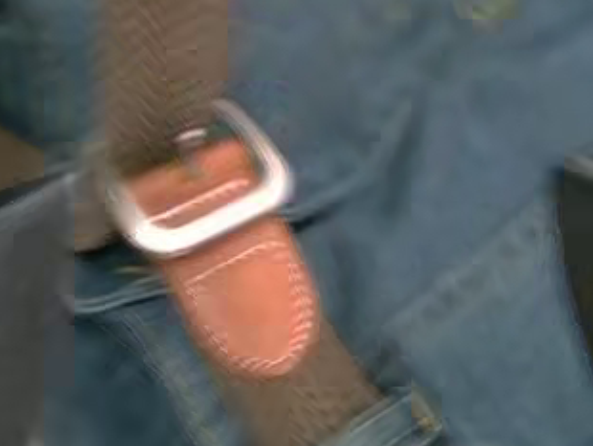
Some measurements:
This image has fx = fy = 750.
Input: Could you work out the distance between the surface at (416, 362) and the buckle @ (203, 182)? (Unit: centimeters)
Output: I'd say 8.0 centimeters.
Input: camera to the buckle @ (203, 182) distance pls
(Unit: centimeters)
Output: The buckle @ (203, 182) sits about 18.3 centimeters away.
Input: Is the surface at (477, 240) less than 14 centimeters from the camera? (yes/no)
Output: No.
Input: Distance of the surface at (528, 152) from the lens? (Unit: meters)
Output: Its depth is about 0.233 meters.
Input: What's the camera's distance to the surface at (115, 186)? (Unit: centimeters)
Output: That's 18.2 centimeters.
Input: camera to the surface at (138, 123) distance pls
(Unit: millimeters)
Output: 177 millimeters.
